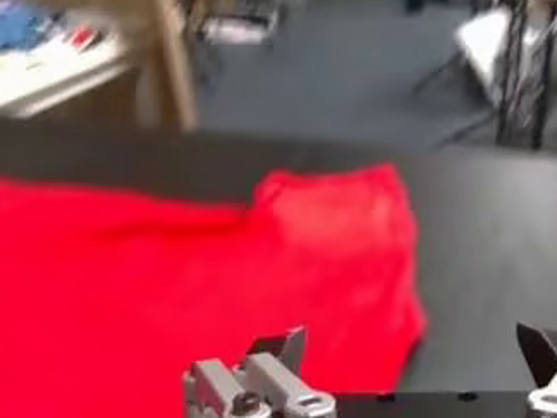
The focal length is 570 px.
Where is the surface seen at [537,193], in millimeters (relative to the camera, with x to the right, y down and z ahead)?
(268, -16, 553)

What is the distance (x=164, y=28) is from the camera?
1.203 meters

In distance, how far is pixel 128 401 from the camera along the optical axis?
36.6 centimetres

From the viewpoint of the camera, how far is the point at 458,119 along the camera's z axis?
2941mm

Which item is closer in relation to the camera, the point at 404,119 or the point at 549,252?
the point at 549,252

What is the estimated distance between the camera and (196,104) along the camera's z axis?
344.8cm

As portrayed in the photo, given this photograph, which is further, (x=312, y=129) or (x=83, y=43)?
(x=312, y=129)

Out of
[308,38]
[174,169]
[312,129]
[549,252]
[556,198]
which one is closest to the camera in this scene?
[549,252]

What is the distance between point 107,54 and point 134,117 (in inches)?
9.29

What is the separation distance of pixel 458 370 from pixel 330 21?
5263 mm

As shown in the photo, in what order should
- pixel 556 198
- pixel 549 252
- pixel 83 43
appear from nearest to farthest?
pixel 549 252, pixel 556 198, pixel 83 43

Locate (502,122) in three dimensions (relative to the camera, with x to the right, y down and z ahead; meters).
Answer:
(0.946, -0.365, 2.273)

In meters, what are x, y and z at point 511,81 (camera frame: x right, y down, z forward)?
(1.021, -0.563, 2.355)

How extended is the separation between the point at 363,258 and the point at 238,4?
5.348m

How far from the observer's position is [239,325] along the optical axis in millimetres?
419

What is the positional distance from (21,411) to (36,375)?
30mm

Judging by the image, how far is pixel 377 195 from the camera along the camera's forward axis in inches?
21.83

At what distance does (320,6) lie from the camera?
5.982m

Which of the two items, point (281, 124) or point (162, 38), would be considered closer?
point (162, 38)

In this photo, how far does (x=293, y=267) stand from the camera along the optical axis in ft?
1.548

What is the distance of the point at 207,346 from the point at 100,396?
7.0 cm

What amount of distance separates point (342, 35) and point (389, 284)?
461.9 cm

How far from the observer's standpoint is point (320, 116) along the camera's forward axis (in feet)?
10.213
